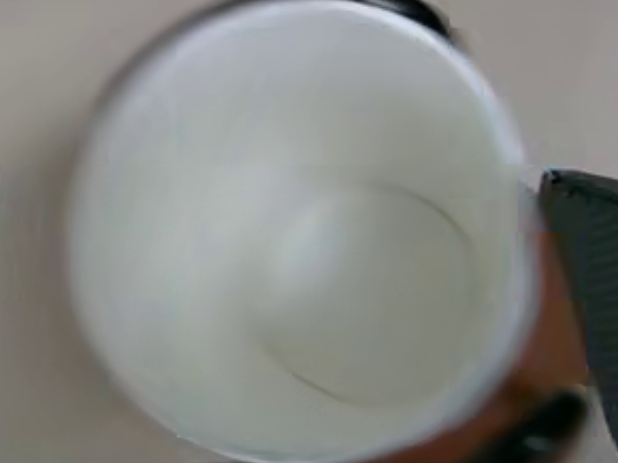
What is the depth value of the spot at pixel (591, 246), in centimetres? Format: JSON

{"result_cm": 10.1}

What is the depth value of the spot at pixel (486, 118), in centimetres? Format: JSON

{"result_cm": 14.9}

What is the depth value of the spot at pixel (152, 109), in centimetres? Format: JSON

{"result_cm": 16.3}

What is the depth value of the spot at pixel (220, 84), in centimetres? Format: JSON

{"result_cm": 17.0}

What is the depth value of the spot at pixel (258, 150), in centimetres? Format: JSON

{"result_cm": 19.3}

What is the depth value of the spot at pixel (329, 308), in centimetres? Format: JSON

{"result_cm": 22.7}

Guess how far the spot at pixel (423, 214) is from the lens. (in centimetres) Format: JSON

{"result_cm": 22.6}

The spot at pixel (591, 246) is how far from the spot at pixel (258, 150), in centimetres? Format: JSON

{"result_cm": 10.4}

